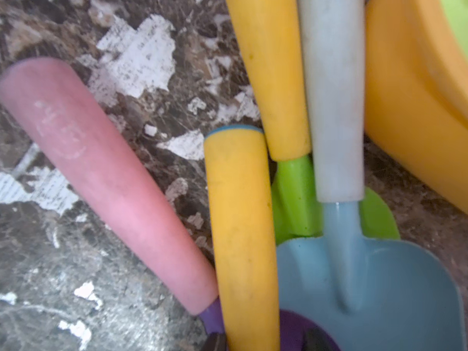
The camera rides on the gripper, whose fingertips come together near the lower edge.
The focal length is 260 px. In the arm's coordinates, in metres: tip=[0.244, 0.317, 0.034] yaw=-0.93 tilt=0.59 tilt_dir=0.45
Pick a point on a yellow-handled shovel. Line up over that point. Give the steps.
Yellow-handled shovel: at (245, 228)
Going straight down, the gripper lands at: (261, 347)
Gap right in the image: about -0.007 m
Gap up in the image: about 0.040 m
Image right, in the arm's axes = (cos(yaw), sin(yaw)) = (cos(-0.93), sin(-0.93)) = (0.598, -0.802)
Image up, in the arm's axes = (-sin(yaw), cos(yaw)) = (0.802, 0.598)
Move = gap right * image right + gap up * image up = -0.007 * (0.598, -0.802) + 0.040 * (0.802, 0.598) = (0.028, 0.030) m
Goal = tip + move = (0.244, 0.317) + (0.028, 0.030) = (0.272, 0.347) m
Length of the move = sqrt(0.028^2 + 0.030^2) = 0.041 m
Lined up before moving (within 0.02 m)? 0.041 >= 0.02, so no
